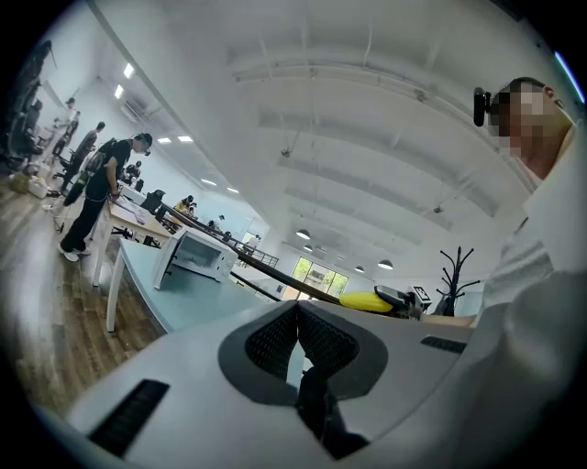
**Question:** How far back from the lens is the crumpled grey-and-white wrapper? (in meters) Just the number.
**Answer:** not in this picture

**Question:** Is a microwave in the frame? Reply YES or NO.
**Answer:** YES

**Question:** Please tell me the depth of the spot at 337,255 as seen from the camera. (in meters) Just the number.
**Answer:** 6.75

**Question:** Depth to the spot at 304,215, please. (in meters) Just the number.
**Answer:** 6.12

